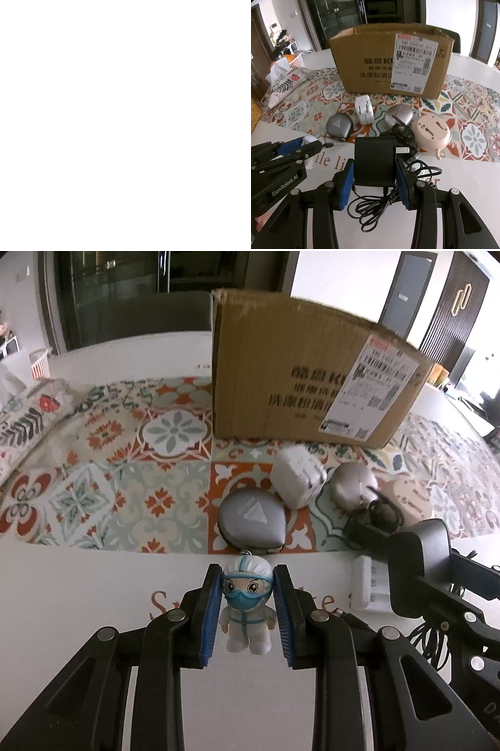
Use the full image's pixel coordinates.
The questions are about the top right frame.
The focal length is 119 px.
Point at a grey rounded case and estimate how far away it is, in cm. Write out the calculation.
Location: (339, 125)
Opposite edges: (333, 138), (345, 113)
Apparent size = √((345 − 333)² + (138 − 113)²) = 28 px
Real size ≈ 5.3 cm
Depth = focal length × real size ÷ apparent size = 119 × 5.3 ÷ 28 = 22.5 cm
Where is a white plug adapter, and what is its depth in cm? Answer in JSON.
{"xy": [364, 110], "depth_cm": 20.5}
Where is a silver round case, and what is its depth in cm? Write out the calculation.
Location: (399, 115)
Opposite edges: (384, 118), (413, 112)
Apparent size = √((413 − 384)² + (118 − 112)²) = 30 px
Real size ≈ 5.6 cm
Depth = focal length × real size ÷ apparent size = 119 × 5.6 ÷ 30 = 22.2 cm
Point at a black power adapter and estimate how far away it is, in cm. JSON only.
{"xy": [375, 162], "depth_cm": 11.2}
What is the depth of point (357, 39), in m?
0.17
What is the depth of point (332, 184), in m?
0.08
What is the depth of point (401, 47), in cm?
16.9
